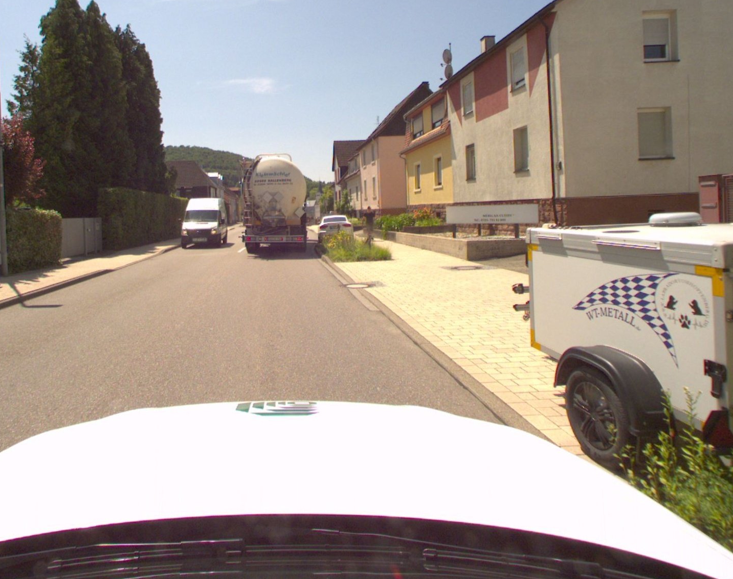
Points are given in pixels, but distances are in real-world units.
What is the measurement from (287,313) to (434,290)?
318 cm

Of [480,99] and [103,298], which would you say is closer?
[103,298]

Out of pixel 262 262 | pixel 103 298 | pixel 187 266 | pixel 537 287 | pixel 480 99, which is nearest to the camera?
pixel 537 287

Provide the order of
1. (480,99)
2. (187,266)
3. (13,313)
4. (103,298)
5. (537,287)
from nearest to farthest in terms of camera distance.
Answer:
1. (537,287)
2. (13,313)
3. (103,298)
4. (187,266)
5. (480,99)

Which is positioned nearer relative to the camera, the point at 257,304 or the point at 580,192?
the point at 257,304

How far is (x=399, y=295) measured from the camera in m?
9.21

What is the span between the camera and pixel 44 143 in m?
18.5

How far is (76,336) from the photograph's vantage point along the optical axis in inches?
238

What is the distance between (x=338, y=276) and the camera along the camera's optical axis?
12.4 meters

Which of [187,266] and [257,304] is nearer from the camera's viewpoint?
[257,304]

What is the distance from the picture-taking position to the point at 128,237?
21.3 m

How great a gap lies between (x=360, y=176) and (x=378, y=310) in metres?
40.9

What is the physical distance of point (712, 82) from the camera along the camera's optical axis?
1551 cm

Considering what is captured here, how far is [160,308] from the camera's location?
26.0ft

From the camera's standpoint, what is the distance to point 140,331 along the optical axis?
20.9ft

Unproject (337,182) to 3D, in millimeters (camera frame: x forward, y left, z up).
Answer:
(59466, 3658, 12711)

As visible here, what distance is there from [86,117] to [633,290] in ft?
77.6

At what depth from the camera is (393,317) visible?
7417 millimetres

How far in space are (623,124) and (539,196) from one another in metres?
2.92

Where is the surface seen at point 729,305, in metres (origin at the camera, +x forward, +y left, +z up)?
(2.77, -1.67, -0.04)

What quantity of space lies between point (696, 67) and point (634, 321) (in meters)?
15.7

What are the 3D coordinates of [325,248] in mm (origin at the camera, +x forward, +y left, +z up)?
(19200, 1693, 1546)

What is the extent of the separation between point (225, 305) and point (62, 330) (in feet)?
8.77
